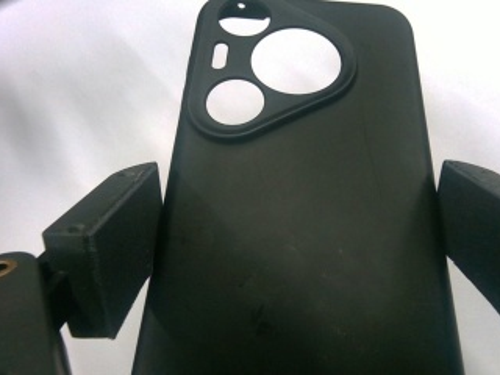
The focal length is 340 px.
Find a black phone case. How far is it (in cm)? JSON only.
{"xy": [299, 286], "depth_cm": 7.4}
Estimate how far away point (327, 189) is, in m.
0.08
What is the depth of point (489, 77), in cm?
18.6
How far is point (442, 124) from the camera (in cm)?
17.7
